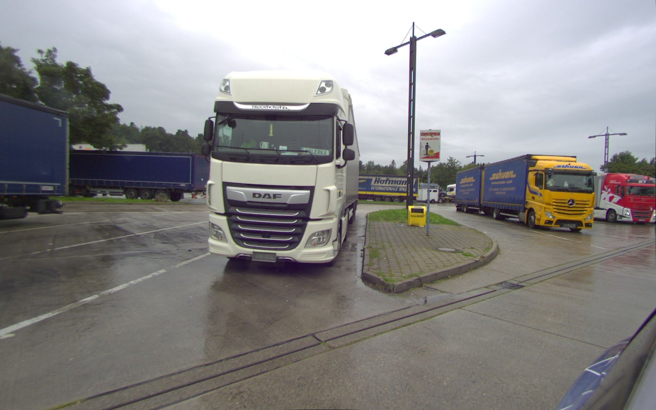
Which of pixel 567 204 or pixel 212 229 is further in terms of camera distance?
pixel 567 204

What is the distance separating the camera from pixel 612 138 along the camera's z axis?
40259mm

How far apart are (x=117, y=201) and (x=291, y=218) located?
21.5m

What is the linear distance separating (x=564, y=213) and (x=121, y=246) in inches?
755

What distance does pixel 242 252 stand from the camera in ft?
20.7

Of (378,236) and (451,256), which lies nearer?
(451,256)

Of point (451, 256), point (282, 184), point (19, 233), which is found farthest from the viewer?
point (19, 233)

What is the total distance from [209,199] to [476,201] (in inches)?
1076

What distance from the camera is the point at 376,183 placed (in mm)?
47845

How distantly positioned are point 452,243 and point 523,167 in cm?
1328

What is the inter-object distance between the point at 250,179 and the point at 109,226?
8282 mm

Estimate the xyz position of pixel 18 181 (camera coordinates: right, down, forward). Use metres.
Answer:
(-9.72, -0.60, 10.79)

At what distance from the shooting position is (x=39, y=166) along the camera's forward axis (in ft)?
37.6

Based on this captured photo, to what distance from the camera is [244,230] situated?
6.32 m

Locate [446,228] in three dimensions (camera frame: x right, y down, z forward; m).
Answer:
(4.84, 1.03, 13.37)

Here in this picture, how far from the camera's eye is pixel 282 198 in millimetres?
6106

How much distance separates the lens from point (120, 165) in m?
28.1

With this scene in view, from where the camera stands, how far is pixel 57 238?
29.4ft

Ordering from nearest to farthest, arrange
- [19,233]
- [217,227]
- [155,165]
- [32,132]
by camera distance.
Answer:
[217,227] < [19,233] < [32,132] < [155,165]

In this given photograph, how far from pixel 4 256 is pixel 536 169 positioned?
21690 millimetres

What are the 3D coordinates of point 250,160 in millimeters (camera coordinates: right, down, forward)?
(-1330, -722, 6186)

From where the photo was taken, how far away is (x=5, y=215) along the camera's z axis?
10.8 m

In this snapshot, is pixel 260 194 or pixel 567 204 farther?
pixel 567 204
